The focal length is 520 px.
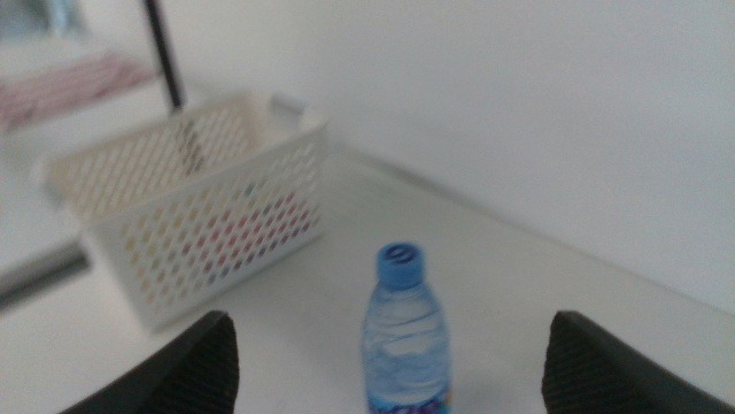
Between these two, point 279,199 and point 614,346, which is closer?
point 614,346

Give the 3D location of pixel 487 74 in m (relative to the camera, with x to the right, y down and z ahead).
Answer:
(0.132, -0.145, 0.573)

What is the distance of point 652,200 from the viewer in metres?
0.50

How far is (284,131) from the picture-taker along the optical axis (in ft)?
2.17

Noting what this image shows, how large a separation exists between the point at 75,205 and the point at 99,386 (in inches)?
8.27

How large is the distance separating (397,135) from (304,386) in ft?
1.28

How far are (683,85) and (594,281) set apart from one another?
0.20m

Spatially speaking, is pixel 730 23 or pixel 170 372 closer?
pixel 170 372

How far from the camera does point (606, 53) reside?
0.47 m

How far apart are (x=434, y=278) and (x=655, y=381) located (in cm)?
48.5

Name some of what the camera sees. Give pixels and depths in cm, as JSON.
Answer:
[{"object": "white dustbin", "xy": [196, 197], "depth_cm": 49.0}]

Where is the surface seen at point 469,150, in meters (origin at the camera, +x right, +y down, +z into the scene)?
(0.126, -0.070, 0.647)

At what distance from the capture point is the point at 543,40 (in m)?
0.51

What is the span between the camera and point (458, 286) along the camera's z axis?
21.66 inches

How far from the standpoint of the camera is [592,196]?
545mm

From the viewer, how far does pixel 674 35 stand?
420 mm

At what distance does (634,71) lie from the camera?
457mm

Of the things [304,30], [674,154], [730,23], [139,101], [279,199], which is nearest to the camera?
[730,23]
